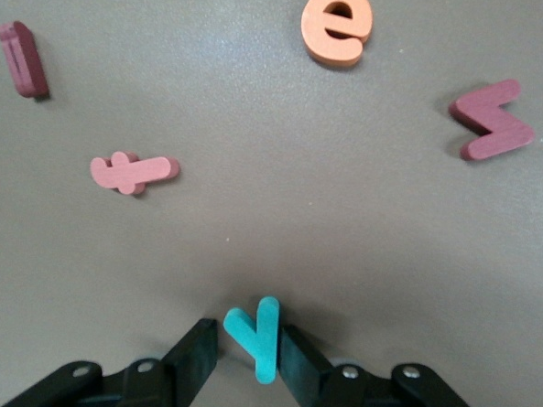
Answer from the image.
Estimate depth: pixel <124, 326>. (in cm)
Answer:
Looks like 15.8 cm.
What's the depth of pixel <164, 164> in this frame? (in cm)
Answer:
Somewhere near 14.0 cm.
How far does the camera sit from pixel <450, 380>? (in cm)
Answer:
14.5 cm, roughly.
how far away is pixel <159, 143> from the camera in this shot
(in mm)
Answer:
Roughly 148 mm.
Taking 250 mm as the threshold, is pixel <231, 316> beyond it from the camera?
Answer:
no
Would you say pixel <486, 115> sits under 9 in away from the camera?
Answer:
yes
